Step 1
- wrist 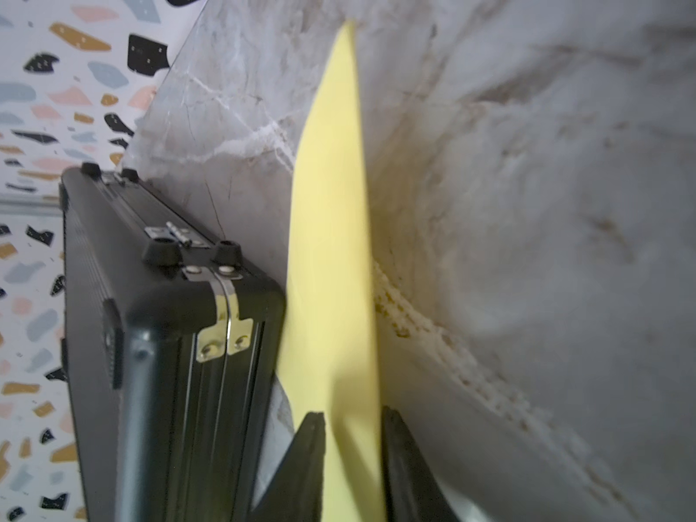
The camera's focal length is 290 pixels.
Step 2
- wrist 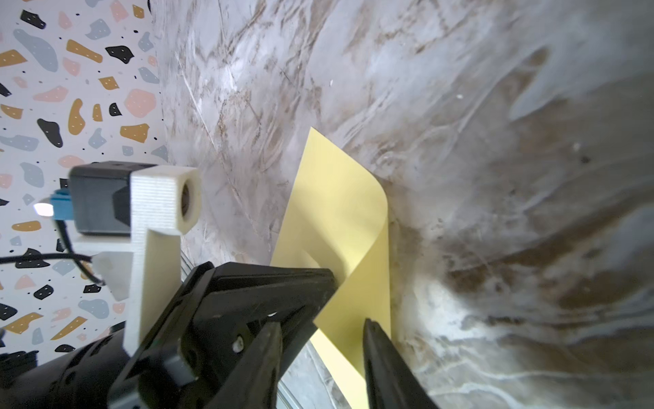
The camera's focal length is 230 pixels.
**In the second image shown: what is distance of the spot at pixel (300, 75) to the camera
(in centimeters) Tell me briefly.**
Somewhere near 16 cm.

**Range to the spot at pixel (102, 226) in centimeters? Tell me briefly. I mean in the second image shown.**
It's 10 cm away.

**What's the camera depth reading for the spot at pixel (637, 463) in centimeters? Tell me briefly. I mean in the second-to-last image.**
About 6 cm.

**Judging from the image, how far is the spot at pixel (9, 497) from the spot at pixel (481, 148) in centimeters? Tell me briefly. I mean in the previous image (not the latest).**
Roughly 93 cm.

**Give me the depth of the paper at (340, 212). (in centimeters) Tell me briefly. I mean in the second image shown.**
Depth: 15 cm.

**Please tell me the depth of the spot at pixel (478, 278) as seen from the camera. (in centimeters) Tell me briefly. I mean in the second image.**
Its depth is about 10 cm.

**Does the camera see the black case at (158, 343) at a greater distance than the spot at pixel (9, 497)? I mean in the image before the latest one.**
no

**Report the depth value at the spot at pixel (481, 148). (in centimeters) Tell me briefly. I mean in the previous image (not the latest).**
Around 8 cm.

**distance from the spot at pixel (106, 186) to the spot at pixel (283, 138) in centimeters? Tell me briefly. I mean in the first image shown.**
About 18 cm apart.

